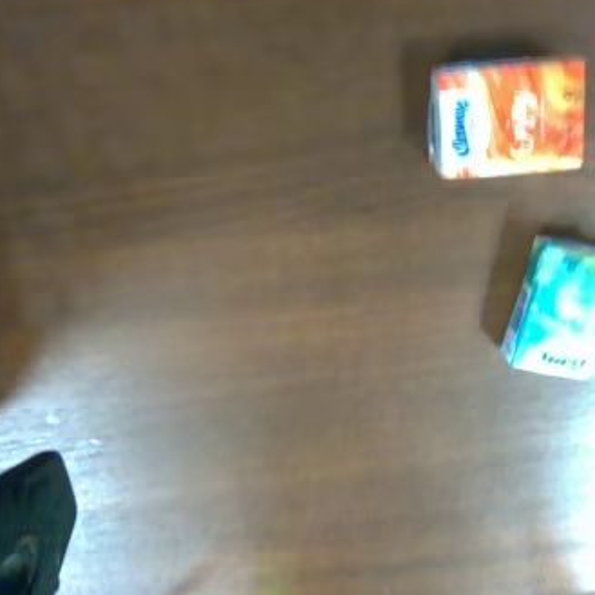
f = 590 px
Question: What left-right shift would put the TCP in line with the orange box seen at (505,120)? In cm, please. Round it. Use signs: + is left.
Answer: -7

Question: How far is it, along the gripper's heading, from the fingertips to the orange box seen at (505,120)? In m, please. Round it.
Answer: 0.23

